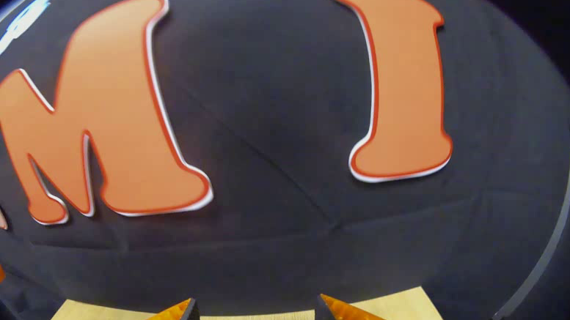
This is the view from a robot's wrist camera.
Question: Depth estimate for the spot at pixel (161, 252), please.
Answer: 28.6 cm

Question: What's the distance to the spot at pixel (56, 125) from the camera position?
Answer: 17.7 cm

Question: The spot at pixel (350, 161): how much farther than the spot at pixel (178, 148)?
Answer: 3.6 cm

Question: How much distance separates the camera from the spot at pixel (132, 206)?
Answer: 23.9 cm

